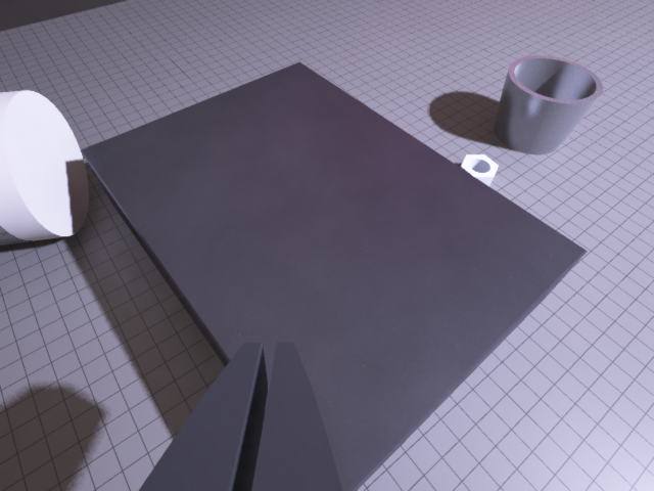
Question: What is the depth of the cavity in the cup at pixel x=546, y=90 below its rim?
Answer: 3 centimetres

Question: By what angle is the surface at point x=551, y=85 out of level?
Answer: 83 deg

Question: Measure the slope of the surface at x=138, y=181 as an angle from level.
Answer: 0 deg

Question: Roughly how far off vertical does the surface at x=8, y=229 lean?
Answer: 9 deg

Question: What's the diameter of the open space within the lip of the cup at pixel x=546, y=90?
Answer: 5 centimetres

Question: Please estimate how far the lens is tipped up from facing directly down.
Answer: 37 deg

